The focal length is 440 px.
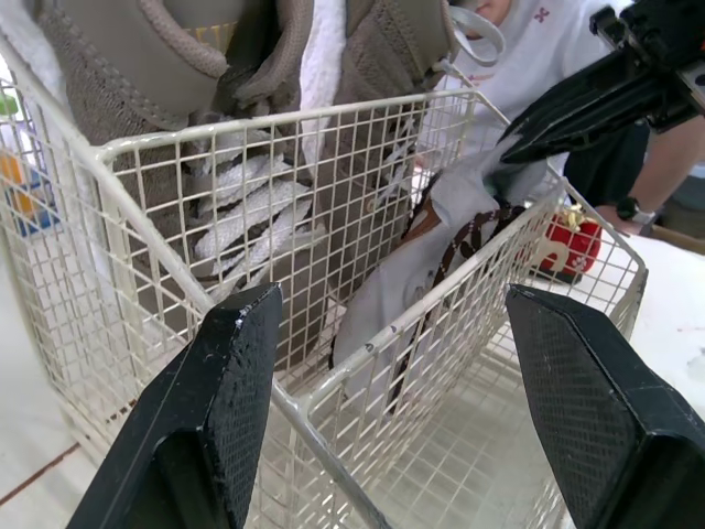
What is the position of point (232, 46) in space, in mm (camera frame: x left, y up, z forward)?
(39, 70, 138)

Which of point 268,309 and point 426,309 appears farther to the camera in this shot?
point 426,309

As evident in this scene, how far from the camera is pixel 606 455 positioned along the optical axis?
62 millimetres

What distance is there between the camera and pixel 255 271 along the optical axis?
193 mm

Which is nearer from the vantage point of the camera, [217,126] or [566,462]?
[566,462]

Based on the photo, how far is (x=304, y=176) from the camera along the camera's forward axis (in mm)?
200

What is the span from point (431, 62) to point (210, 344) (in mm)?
202

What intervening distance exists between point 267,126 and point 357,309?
0.109m

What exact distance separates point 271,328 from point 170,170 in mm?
74

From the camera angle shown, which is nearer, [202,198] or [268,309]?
[268,309]

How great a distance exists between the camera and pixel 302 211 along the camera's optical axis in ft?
0.675

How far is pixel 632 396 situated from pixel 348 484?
0.057 metres

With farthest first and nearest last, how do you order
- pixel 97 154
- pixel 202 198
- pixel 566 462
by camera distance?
1. pixel 202 198
2. pixel 97 154
3. pixel 566 462

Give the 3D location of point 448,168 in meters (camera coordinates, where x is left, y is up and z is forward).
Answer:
(-0.049, 0.050, 0.224)

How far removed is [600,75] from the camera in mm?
191

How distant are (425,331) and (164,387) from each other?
0.339ft

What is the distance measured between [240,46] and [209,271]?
0.083 meters

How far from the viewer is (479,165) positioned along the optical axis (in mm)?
216

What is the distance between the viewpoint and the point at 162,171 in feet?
0.447

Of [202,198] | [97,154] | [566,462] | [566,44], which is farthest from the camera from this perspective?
[566,44]

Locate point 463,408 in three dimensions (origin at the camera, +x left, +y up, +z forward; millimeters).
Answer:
(-73, -97, 292)

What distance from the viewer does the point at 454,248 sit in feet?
0.678

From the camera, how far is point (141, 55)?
108mm
